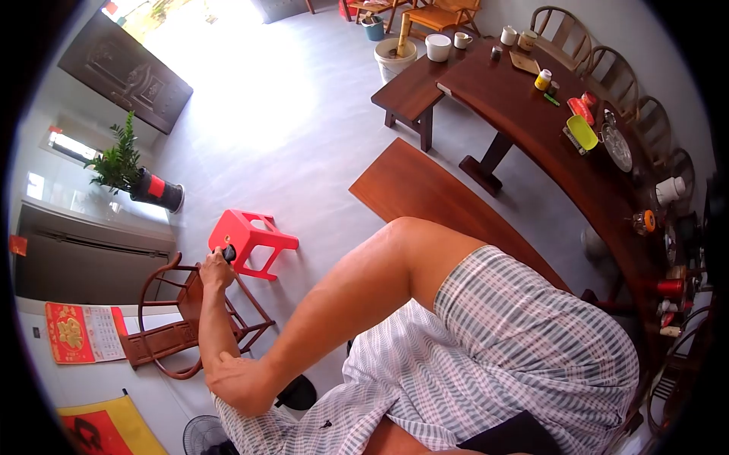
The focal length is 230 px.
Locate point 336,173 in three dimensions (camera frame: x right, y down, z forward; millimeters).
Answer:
(-218, -412, 1618)

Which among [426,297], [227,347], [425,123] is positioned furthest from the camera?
[425,123]

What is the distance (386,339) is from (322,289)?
6.46 inches

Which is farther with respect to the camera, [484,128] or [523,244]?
[484,128]

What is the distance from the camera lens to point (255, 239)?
1.19 metres

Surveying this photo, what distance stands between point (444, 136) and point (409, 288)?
174.4 centimetres

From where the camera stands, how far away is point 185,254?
1905 mm

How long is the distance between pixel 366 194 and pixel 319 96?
1.26 metres

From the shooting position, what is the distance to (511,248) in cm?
95.3

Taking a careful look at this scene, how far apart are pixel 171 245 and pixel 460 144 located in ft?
10.20

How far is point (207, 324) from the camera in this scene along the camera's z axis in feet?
1.21

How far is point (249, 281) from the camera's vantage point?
1517 millimetres

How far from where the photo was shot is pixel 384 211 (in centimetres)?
100.4

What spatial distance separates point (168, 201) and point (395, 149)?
7.396ft

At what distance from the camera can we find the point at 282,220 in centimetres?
163.6

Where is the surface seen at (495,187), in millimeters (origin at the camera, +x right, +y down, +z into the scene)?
(831, -285, 1339)

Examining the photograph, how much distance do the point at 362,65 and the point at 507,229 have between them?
176.9cm

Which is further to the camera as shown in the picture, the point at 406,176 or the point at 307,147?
the point at 307,147

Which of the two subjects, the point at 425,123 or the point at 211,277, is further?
the point at 425,123

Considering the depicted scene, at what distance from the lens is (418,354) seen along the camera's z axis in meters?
0.24

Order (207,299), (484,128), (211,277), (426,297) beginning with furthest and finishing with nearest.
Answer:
(484,128) > (211,277) > (207,299) > (426,297)

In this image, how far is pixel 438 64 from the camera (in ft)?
3.82

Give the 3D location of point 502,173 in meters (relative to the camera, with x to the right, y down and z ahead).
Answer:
(0.870, -0.374, 1.293)
